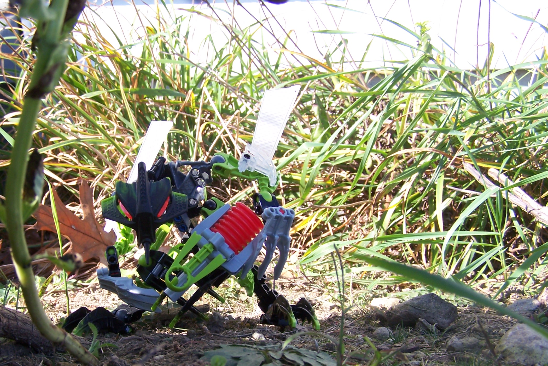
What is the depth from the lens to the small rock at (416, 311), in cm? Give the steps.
Opposite edges: (386, 311), (457, 316)
Actual span parallel to the image plane: about 5.2 cm
Span in the image = sqrt((457 - 386)^2 + (316 - 311)^2) = 71 px
Focal length: about 740 px
Distance from the camera = focal length * actual span / span in the image = 740 * 5.2 / 71 = 54.2 cm
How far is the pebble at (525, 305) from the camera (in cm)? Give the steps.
Opposite edges: (507, 307), (540, 303)
Actual span parallel to the image plane: about 2.8 cm
Span in the image = sqrt((540 - 507)^2 + (307 - 303)^2) = 33 px
Distance from the camera = focal length * actual span / span in the image = 740 * 2.8 / 33 = 62.8 cm
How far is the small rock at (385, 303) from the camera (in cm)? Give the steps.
Opposite edges: (371, 301), (398, 303)
Actual span parallel to the image plane: about 2.4 cm
Span in the image = sqrt((398 - 371)^2 + (303 - 301)^2) = 27 px
Distance from the camera = focal length * actual span / span in the image = 740 * 2.4 / 27 = 65.8 cm
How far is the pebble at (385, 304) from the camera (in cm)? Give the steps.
Opposite edges: (370, 302), (399, 302)
Actual span parallel to the image plane: about 2.5 cm
Span in the image = 399 - 370 = 29 px
Distance from the camera = focal length * actual span / span in the image = 740 * 2.5 / 29 = 63.8 cm
